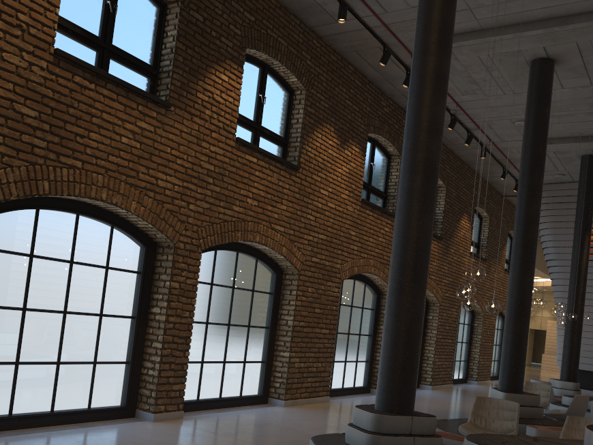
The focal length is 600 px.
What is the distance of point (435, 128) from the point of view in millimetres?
5837

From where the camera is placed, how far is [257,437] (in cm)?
698

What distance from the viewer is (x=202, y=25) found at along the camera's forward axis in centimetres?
802

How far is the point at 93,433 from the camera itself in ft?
20.6

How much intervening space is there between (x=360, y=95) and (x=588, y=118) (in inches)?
189

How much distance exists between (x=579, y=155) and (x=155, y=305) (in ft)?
36.4

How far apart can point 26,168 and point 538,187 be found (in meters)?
7.31

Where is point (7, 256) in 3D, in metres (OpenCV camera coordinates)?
(-2.94, 0.35, 6.16)

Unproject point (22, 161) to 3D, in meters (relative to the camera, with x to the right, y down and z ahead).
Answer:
(-2.65, -0.58, 5.94)

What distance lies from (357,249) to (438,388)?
596cm

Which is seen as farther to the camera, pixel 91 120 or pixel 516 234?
pixel 516 234

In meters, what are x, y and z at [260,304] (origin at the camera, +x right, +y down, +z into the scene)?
(-0.59, 1.32, 9.64)

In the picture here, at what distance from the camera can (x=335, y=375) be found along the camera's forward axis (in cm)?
1165

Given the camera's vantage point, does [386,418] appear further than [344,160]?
No

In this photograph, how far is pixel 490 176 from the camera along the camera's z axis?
1756 centimetres

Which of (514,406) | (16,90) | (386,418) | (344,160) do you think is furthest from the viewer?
(344,160)

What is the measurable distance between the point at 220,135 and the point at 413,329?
13.5 feet

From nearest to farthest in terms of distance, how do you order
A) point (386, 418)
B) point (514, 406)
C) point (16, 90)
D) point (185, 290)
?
point (386, 418), point (16, 90), point (514, 406), point (185, 290)

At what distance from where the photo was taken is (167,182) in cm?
751

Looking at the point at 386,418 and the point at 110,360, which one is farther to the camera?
the point at 110,360

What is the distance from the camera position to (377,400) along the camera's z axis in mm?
5539

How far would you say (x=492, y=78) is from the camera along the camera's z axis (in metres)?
10.8

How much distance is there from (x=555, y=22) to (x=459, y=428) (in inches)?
232
